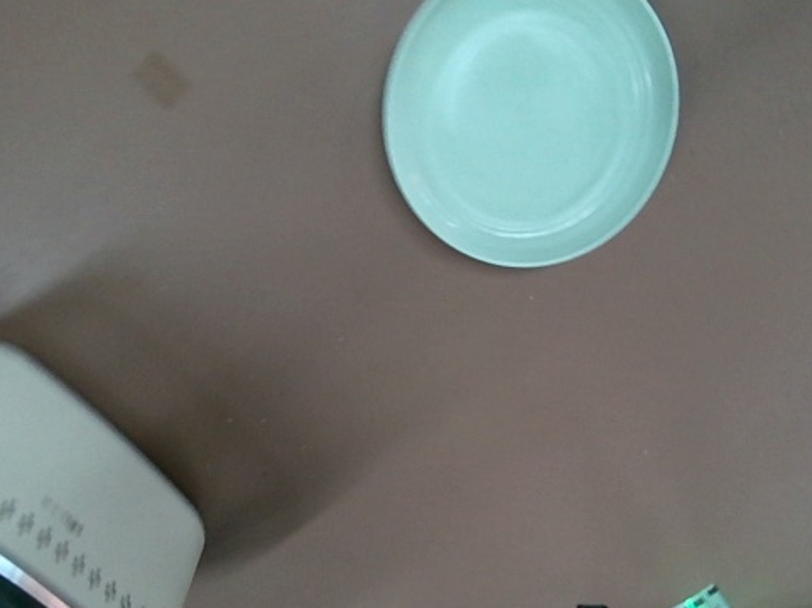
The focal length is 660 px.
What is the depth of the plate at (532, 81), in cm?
45.5
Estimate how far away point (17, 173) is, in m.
0.442
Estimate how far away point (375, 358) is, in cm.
52.1
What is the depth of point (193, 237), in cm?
47.0
